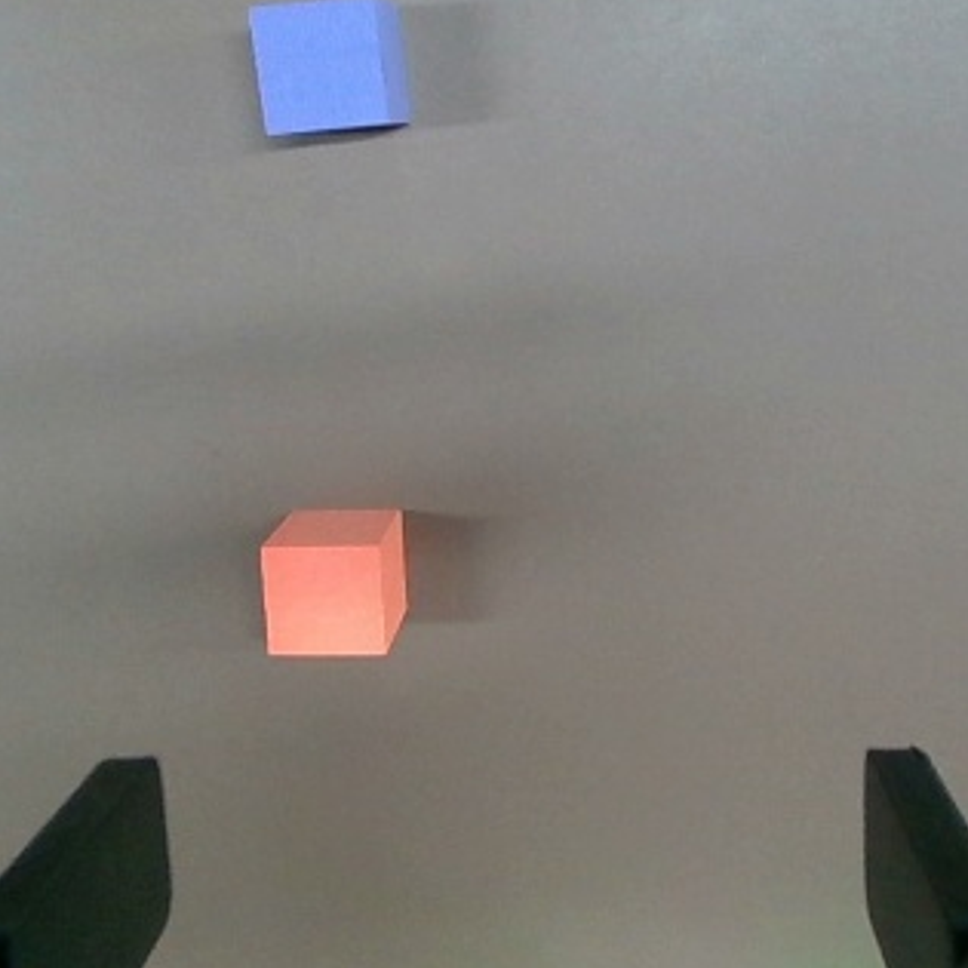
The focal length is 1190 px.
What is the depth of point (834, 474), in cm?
65.3
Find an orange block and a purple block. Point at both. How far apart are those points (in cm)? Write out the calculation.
Orange block: pixel (336, 582), depth ~ 61.1 cm
Purple block: pixel (333, 66), depth ~ 56.5 cm
Gap in the image plane ~ 25.5 cm
Depth gap = 61.1 - 56.5 = 4.6 cm
Straight-line distance = sqrt(gap in the image plane**2 + depth gap**2) = sqrt(25.5**2 + 4.6**2) = 25.9 cm
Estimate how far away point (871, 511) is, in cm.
65.7
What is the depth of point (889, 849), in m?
0.139
